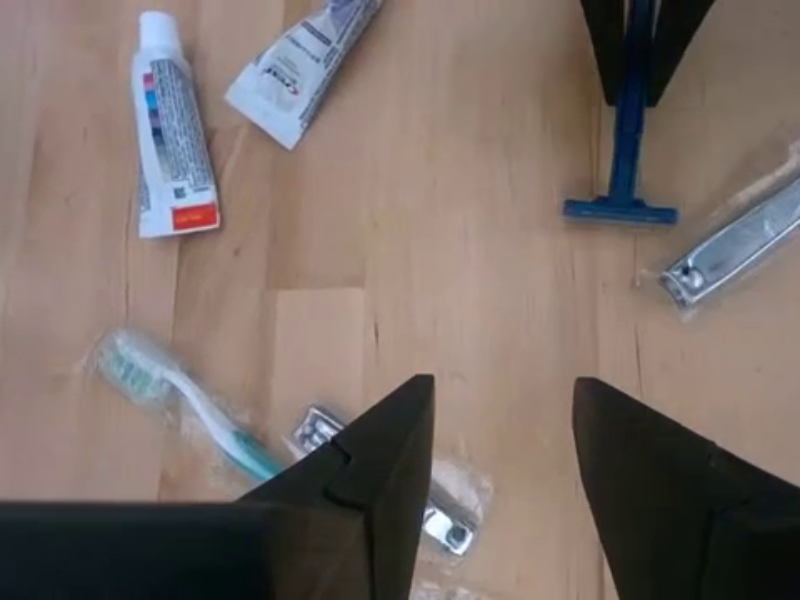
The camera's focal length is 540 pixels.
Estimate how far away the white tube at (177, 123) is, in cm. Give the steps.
True size ~ 2.7 cm
Edges: (137, 125), (200, 122)
Size in pixels = sqrt((200 - 137)**2 + (125 - 122)**2) = 63 px
Depth = focal length * true size / size in pixels = 540 * 2.7 / 63 = 23.1 cm
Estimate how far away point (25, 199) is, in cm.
26.9
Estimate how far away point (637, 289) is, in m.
0.197
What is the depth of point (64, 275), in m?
0.256
